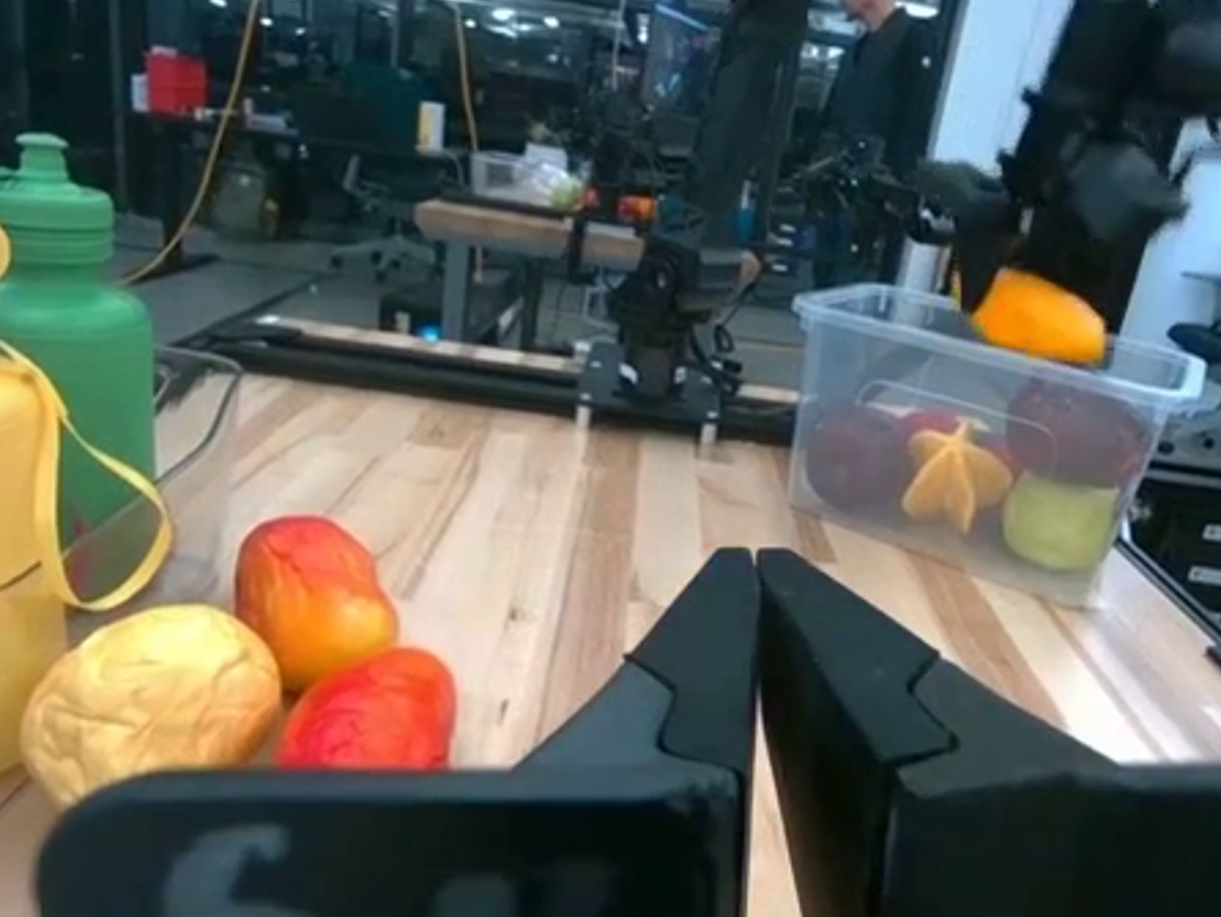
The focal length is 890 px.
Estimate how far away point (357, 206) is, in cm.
452.1
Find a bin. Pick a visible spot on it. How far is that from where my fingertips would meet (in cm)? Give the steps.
Where the fingertips would meet: at (764, 588), depth ≈ 11.0 cm
Bin: at (970, 447), depth ≈ 56.3 cm
Ahead = object depth − fingertip depth = 56.3 − 11.0 = 45.3 cm
Right of the fingertips ≈ 17.3 cm
Down from the fingertips ≈ -1.0 cm
Distance = √(ahead² + right² + down²) = √(45.3² + 17.3² + (-1.0)²) = 48.5 cm
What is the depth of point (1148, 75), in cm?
51.1
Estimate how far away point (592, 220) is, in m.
1.94
